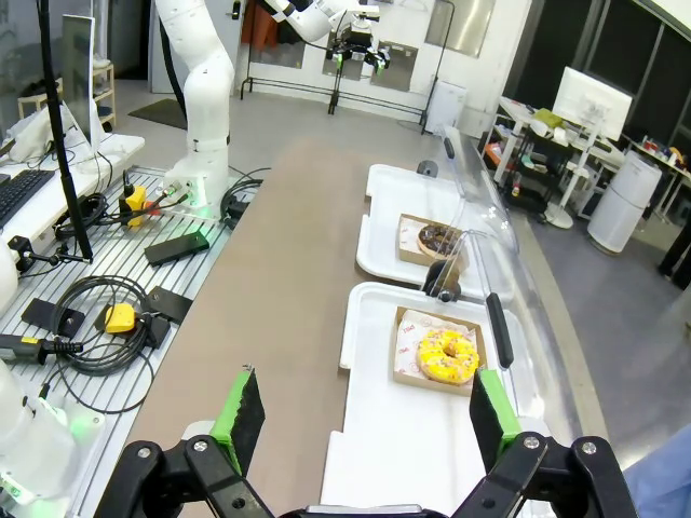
Query: What is the distance between the surface at (160, 386) and the surface at (129, 226), measured point to point?
Result: Roughly 2.0 feet.
Query: What's the camera depth reading for the surface at (160, 386)?
Result: Roughly 1.5 feet.
Query: is the surface at (569, 274) more distant from the lens than the surface at (202, 255)
Result: Yes.
